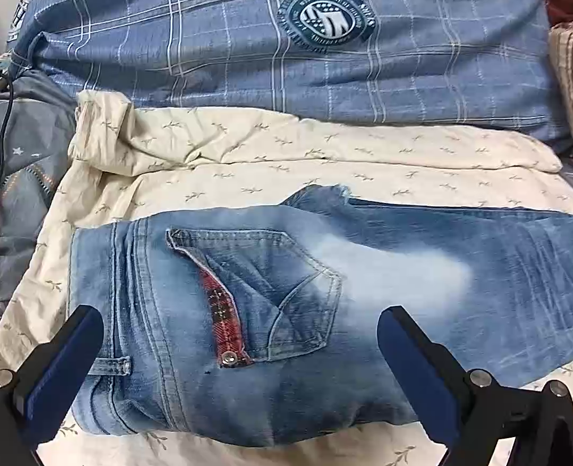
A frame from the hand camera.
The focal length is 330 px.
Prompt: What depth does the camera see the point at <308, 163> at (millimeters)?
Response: 423 mm.

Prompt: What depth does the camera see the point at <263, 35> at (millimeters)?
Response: 410 mm.

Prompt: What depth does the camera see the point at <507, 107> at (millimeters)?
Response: 482 mm.

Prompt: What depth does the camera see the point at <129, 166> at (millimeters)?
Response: 365 mm.

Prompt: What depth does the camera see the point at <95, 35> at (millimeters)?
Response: 387 mm.

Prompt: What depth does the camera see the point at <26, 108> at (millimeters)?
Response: 349 mm.

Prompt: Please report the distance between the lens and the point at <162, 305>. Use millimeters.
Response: 207 mm.

